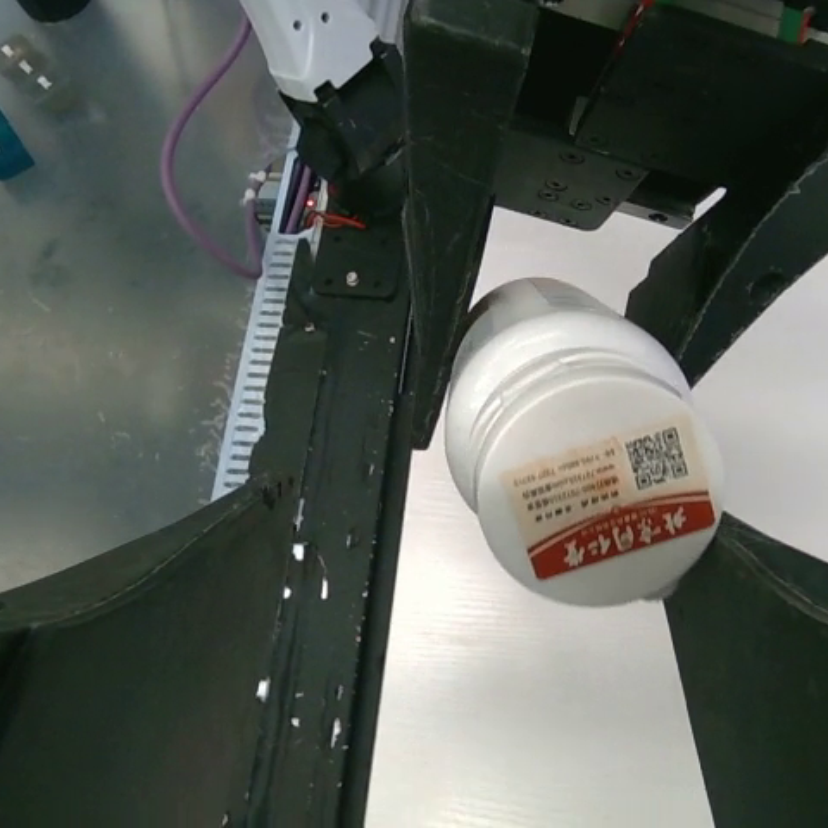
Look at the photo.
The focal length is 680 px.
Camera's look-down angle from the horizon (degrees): 70 deg
